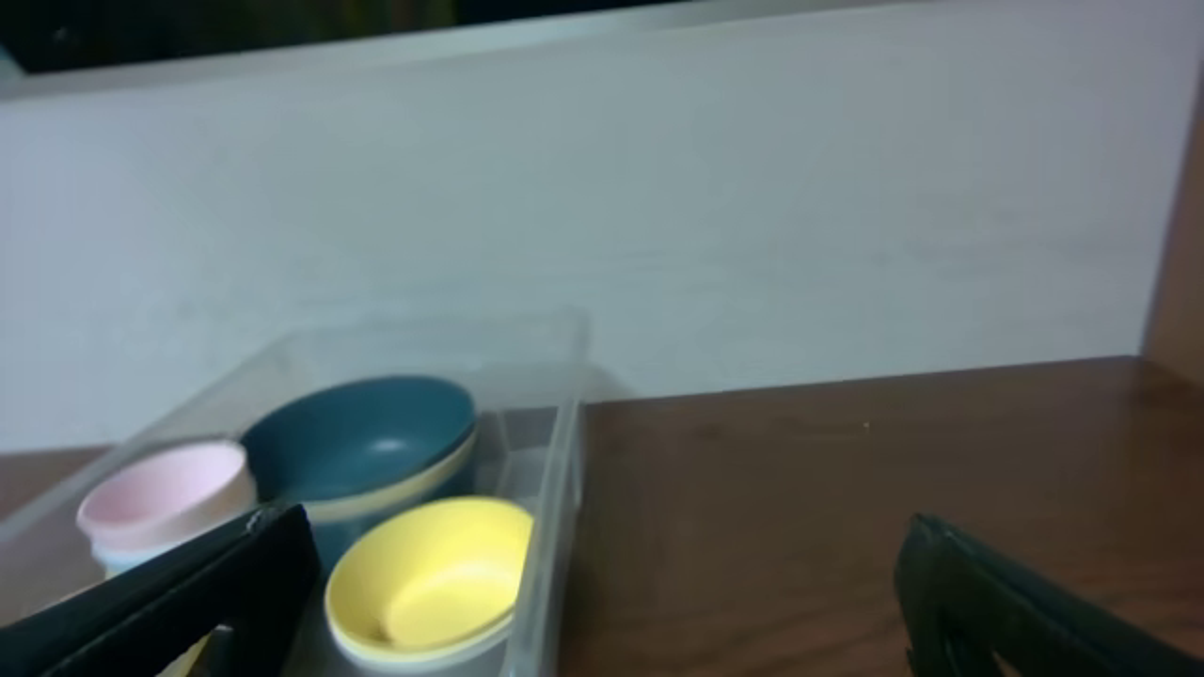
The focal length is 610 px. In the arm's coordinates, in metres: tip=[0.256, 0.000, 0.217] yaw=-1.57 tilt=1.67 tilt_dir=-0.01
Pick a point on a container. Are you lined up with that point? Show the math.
Container: pixel (512, 358)
Where the gripper would land, going straight down: below the image
Error right in the image ≈ -0.093 m
Error up in the image ≈ 0.411 m
Image right, in the arm's axes = (cos(yaw), sin(yaw)) = (cos(-1.57), sin(-1.57)) = (0.001, -1.000)
Image up, in the arm's axes = (-sin(yaw), cos(yaw)) = (1.000, 0.001)
Move = error right · image right + error up · image up = -0.093 · (0.001, -1.000) + 0.411 · (1.000, 0.001) = (0.411, 0.093) m
New position = tip + move = (0.256, 0.000) + (0.411, 0.093) = (0.667, 0.093) m
Length of the move = √(0.411² + 0.093²) = 0.421 m
Lined up (within 0.02 m)? 0.421 ≥ 0.02, so no
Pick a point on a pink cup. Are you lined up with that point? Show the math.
Pink cup: pixel (147, 495)
Where the gripper would land, going straight down: below the image
Error right in the image ≈ -0.260 m
Error up in the image ≈ 0.200 m
Image right, in the arm's axes = (cos(yaw), sin(yaw)) = (cos(-1.57), sin(-1.57)) = (0.001, -1.000)
Image up, in the arm's axes = (-sin(yaw), cos(yaw)) = (1.000, 0.001)
Move = error right · image right + error up · image up = -0.260 · (0.001, -1.000) + 0.200 · (1.000, 0.001) = (0.200, 0.260) m
New position = tip + move = (0.256, 0.000) + (0.200, 0.260) = (0.456, 0.260) m
Length of the move = √(0.200² + 0.260²) = 0.328 m
Lined up (within 0.02 m)? 0.328 ≥ 0.02, so no
